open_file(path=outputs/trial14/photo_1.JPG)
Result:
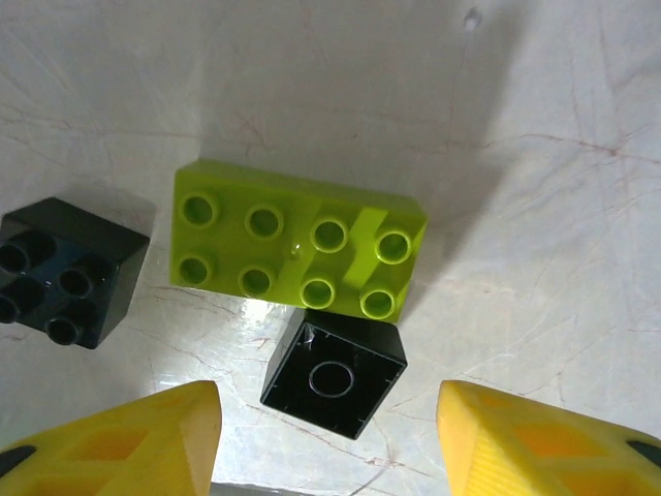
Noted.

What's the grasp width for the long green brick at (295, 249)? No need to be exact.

0.03 m

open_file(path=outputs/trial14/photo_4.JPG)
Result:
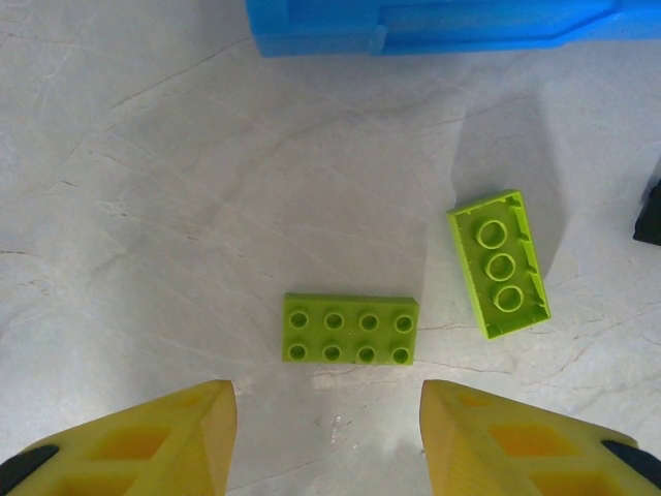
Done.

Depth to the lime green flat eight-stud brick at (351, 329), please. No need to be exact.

0.19 m

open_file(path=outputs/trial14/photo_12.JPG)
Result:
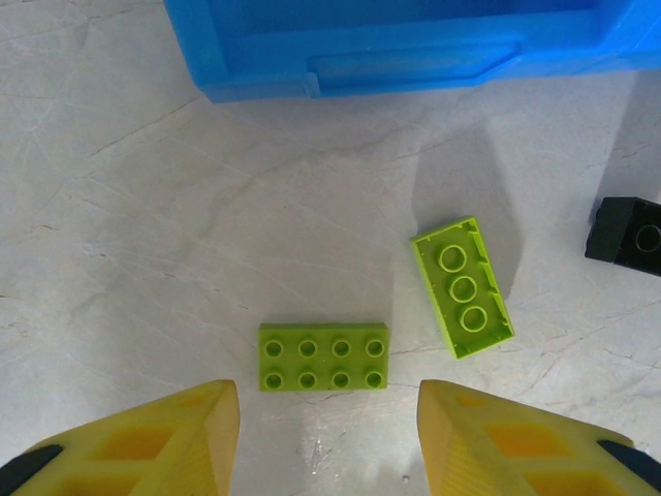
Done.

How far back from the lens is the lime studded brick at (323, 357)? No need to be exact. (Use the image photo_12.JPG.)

0.20 m

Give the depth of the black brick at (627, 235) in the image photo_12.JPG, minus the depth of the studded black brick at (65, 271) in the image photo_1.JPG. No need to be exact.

0.08 m

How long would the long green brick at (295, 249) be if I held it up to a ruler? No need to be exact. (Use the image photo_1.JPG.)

0.06 m

